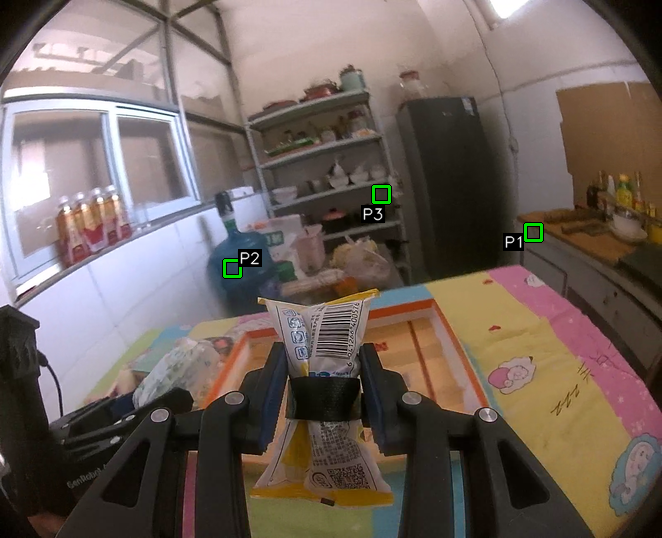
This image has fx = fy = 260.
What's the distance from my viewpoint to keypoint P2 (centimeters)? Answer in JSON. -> {"answer_cm": 104.1}
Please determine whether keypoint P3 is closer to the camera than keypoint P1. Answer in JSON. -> {"answer": false}
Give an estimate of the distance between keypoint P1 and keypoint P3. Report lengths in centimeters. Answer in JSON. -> {"answer_cm": 146.0}
